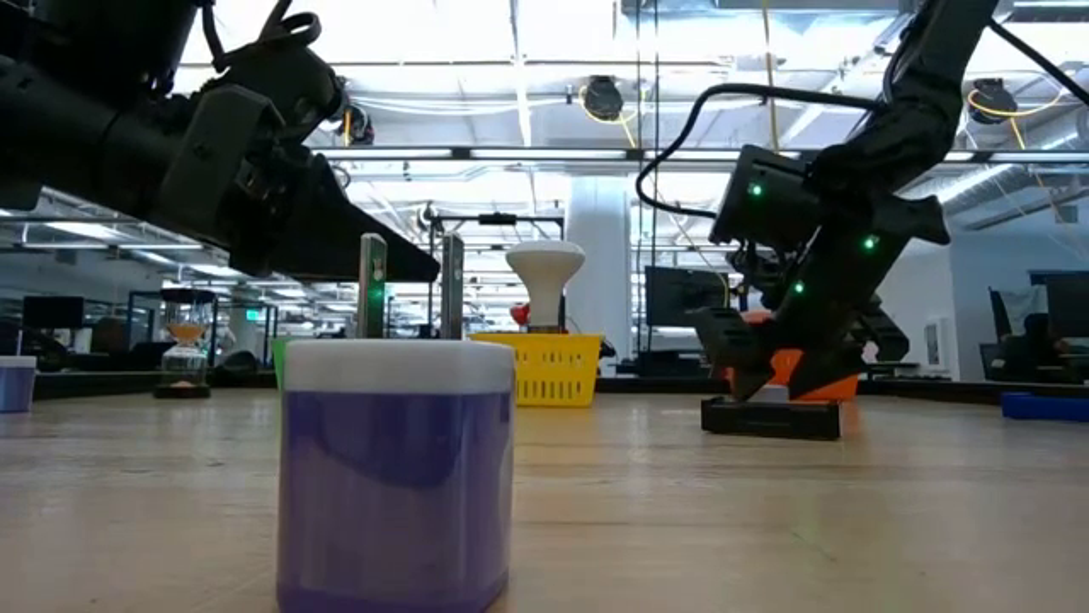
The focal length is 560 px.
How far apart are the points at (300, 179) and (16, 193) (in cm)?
14.9
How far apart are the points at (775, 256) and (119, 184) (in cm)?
47.1
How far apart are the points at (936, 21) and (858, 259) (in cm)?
18.2
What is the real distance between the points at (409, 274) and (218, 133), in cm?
11.0
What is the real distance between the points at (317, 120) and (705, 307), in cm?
31.5
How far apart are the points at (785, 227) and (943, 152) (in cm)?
11.2
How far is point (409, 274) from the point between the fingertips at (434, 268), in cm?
1.6
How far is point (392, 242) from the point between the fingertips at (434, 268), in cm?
2.7
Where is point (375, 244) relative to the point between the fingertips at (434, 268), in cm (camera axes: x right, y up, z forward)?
-2.6, 1.1, -1.9
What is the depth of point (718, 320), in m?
0.444
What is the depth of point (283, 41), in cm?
26.6
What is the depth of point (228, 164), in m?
0.193
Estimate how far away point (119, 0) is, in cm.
24.6
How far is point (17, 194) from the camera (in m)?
0.272
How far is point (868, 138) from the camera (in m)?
0.373
